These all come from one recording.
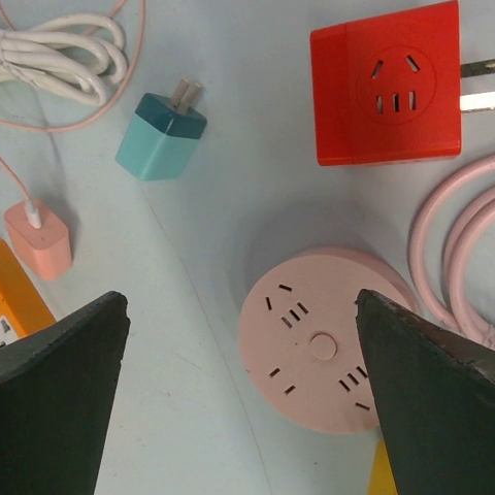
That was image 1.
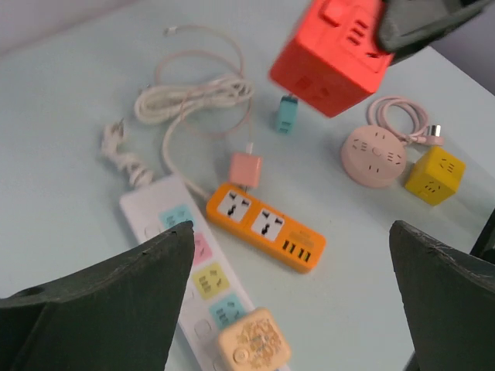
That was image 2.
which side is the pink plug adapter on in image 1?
left

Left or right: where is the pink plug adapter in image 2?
right

